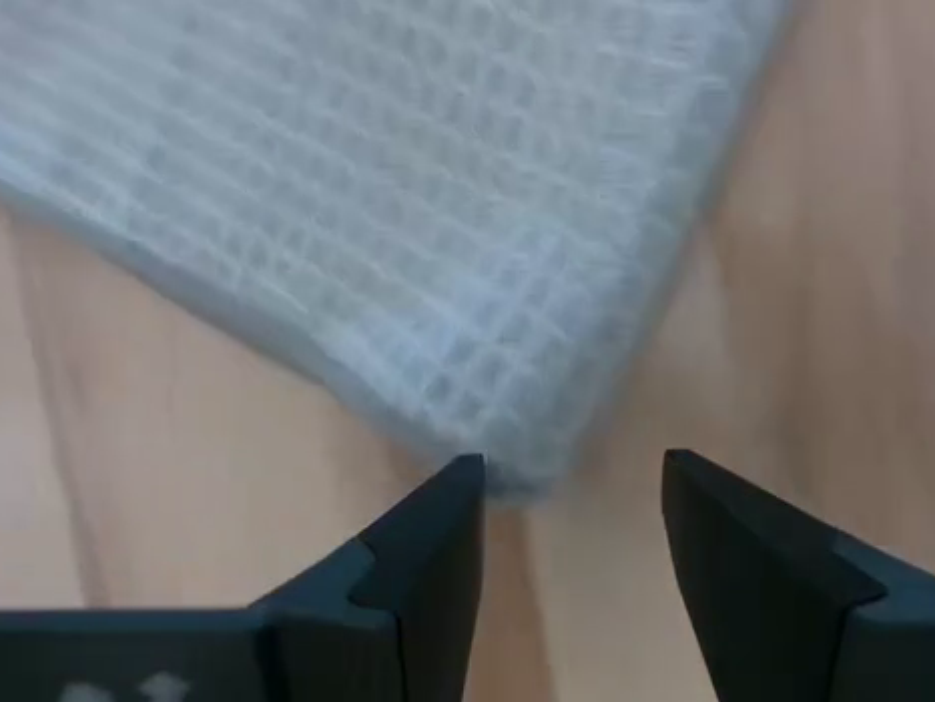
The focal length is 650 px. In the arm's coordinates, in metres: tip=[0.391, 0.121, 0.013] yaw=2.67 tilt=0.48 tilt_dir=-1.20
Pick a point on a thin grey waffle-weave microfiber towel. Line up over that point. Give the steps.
Thin grey waffle-weave microfiber towel: at (394, 177)
Going straight down, the gripper lands at: (594, 464)
Error right in the picture: about -0.039 m
Error up in the picture: about 0.057 m
Picture right, in the arm's axes = (cos(yaw), sin(yaw)) = (cos(2.67), sin(2.67)) = (-0.891, 0.454)
Picture up, in the arm's axes = (-sin(yaw), cos(yaw)) = (-0.454, -0.891)
Move = error right * picture right + error up * picture up = -0.039 * (-0.891, 0.454) + 0.057 * (-0.454, -0.891) = (0.009, -0.068) m
Goal = tip + move = (0.391, 0.121) + (0.009, -0.068) = (0.400, 0.053) m
Distance to move = sqrt(0.009^2 + (-0.068)^2) = 0.069 m
Lined up to begin with (within 0.02 m)? 0.069 >= 0.02, so no
